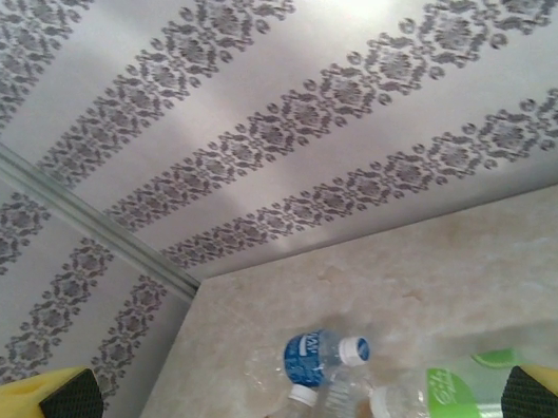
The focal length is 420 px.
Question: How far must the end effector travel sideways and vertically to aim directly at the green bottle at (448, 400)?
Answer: Right: 4.6 inches, down: 7.5 inches

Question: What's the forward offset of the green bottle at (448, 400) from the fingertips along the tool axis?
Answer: Approximately 6.5 inches

